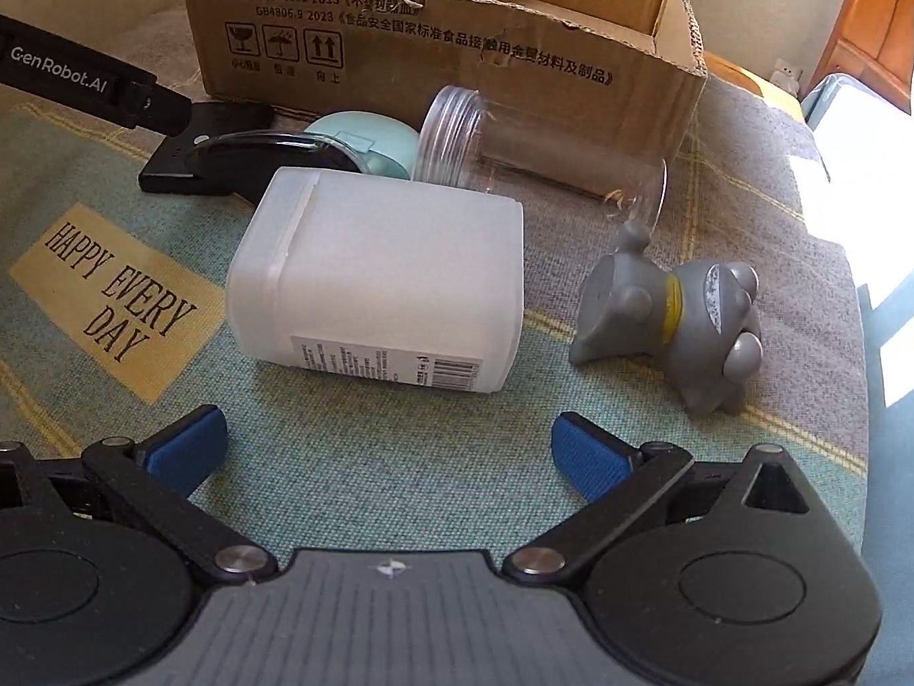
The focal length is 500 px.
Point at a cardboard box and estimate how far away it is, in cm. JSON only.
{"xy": [585, 39], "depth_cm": 15.9}
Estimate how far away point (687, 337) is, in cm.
13.8
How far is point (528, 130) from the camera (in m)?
0.176
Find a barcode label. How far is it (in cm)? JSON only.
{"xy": [349, 359], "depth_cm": 14.3}
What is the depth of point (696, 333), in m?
0.136
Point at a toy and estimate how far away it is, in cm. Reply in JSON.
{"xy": [694, 319], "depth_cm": 13.7}
